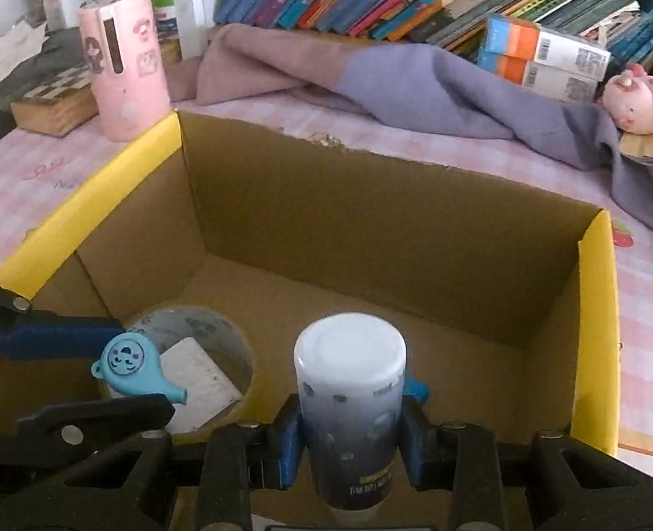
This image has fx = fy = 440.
Measured from the camera, point (248,36) is 49.1 cm away.
Measured from the camera, point (97,244) is 20.6 cm away.
Measured from the camera, point (363,425) is 11.0 cm away.
